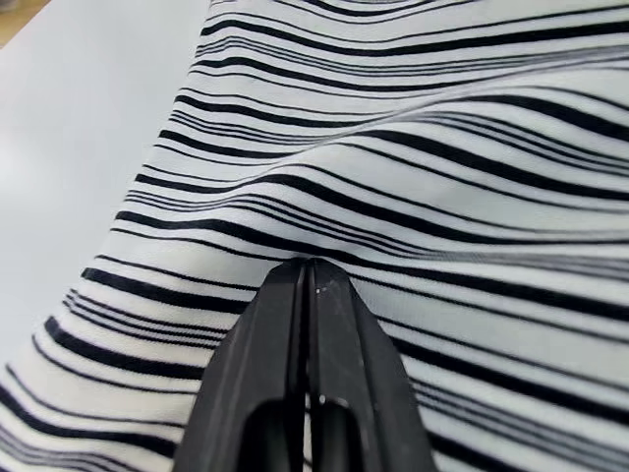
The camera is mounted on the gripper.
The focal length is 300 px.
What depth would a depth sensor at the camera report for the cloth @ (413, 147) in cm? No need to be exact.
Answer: 9 cm.
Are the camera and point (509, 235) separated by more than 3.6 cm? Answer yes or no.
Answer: Yes.
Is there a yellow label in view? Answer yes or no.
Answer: No.
